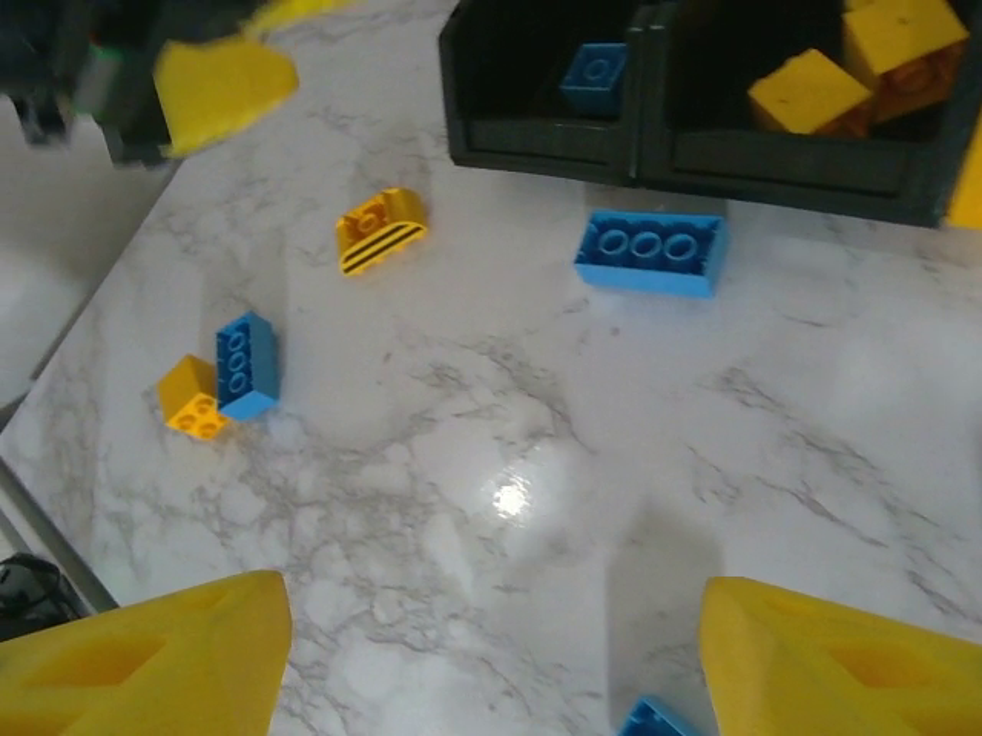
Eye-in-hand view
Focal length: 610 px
Check whether the width of the blue lego seen at 247,341 is under 2 centimeters. True or false?
false
Teleop here, how wide is the long blue plastic brick seen at 660,253 so I can set the jaws? [cm] Reply in plain English.
I'd estimate 3.7 centimeters.
Find the depth of the long blue plastic brick seen at 660,253. [cm] Reply in plain English.
Roughly 27.4 centimeters from the viewpoint.
Of the two, the yellow brick seen at 809,95 and the blue lego seen at 247,341, which one is farther back? Reply in plain English.
The blue lego, it's more distant.
